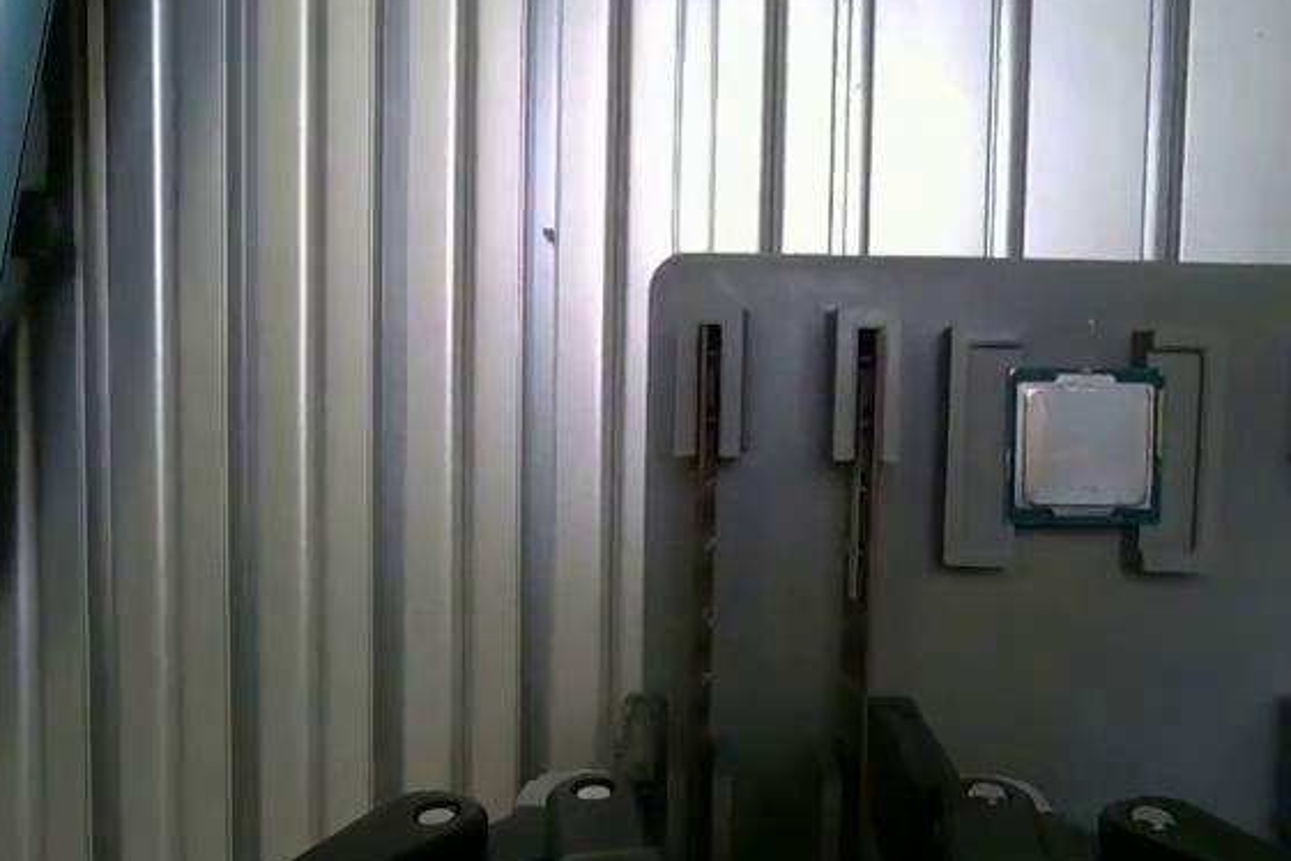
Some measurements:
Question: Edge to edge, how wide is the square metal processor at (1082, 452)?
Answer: 1.4 inches

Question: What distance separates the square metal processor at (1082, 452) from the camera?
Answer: 8.4 inches

